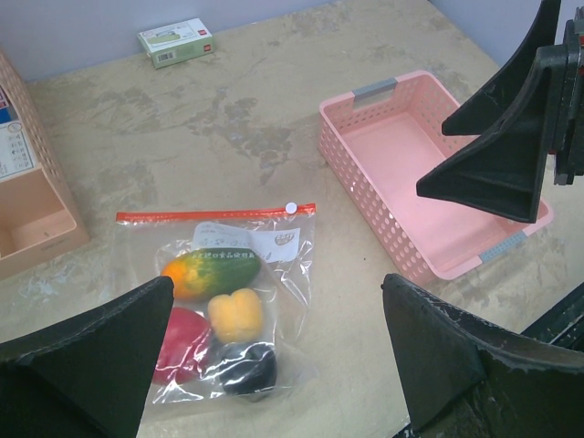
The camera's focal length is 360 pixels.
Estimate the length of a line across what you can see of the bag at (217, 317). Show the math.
Physical size ≈ 23.3 cm
Edge pixels: (212, 211), (221, 395)
Size in pixels = √((221 − 212)² + (395 − 211)²) = 184 px
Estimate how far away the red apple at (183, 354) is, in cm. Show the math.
Physical size ≈ 7.1 cm
Edge pixels: (176, 382), (195, 313)
Size in pixels = √((195 − 176)² + (382 − 313)²) = 72 px
Depth = focal length × physical size / size in pixels = 360 × 7.1 / 72 = 35.5 cm
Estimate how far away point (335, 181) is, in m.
0.547
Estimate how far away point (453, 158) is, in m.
0.235
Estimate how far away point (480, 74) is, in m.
0.706
